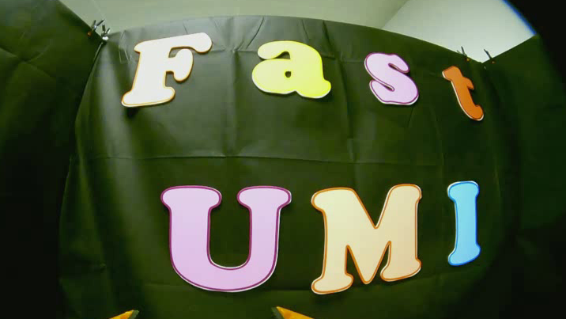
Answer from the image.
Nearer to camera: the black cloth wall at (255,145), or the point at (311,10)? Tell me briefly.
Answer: The black cloth wall at (255,145), by the look of it.
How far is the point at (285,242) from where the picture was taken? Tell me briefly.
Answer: Roughly 57.5 centimetres from the viewpoint.
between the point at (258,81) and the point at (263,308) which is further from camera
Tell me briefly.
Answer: It's the point at (258,81).
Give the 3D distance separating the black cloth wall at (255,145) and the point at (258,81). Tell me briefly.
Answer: approx 22.6 centimetres
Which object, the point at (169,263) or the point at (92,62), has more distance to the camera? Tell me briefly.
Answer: The point at (92,62) is further.
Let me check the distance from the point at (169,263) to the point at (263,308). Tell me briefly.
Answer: Just about 28.2 centimetres.
